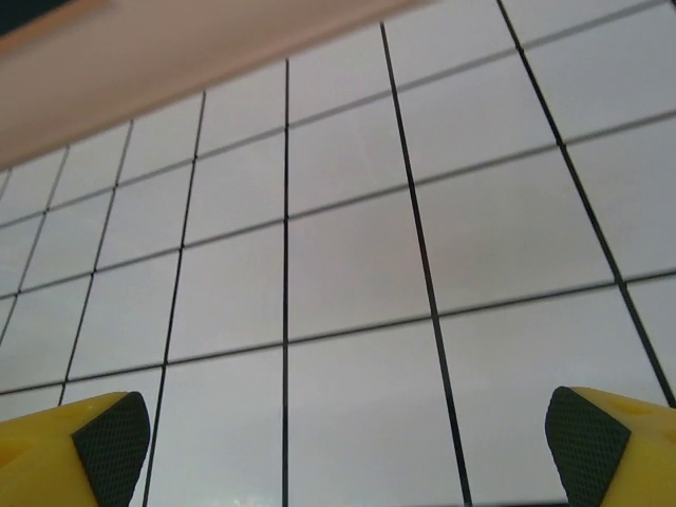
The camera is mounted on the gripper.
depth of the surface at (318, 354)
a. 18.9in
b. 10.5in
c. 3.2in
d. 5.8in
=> b
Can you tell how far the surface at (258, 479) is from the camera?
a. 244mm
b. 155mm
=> a
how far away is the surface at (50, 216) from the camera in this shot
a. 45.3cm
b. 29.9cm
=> a
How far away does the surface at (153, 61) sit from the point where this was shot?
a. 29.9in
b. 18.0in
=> b
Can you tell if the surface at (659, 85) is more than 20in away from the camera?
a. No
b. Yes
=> a
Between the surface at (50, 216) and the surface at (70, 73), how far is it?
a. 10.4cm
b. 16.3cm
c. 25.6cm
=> b
